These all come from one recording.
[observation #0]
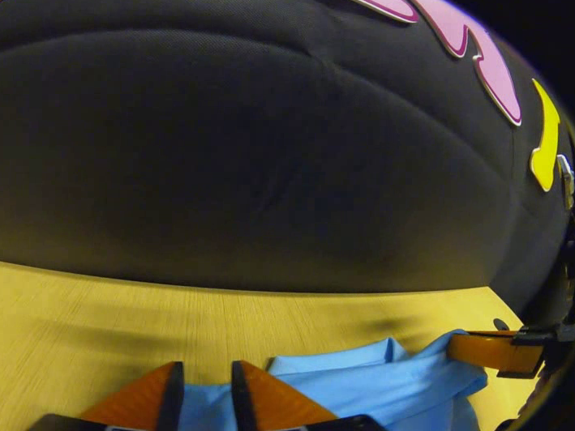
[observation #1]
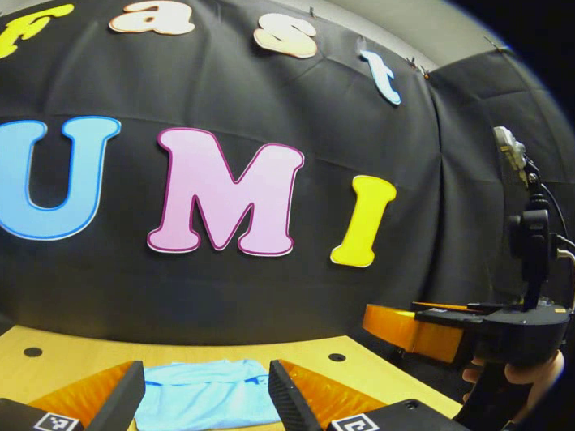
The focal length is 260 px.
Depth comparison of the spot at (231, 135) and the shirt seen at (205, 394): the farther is the spot at (231, 135).
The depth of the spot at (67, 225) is 40.0cm.
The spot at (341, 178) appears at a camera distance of 73.4cm.
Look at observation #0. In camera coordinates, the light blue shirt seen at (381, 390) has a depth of 17.2cm.
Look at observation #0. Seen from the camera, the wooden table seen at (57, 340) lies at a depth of 13.2cm.
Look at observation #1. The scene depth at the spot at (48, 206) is 37.6cm.
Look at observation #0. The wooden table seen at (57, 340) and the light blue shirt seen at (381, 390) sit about 29.3cm from each other.
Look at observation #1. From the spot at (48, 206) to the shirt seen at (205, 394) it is 55.7cm.
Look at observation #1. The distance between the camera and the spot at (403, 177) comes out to 84.9cm.
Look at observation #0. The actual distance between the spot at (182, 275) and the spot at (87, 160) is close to 15.1cm.
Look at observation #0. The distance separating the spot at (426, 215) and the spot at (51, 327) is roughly 37.4cm.
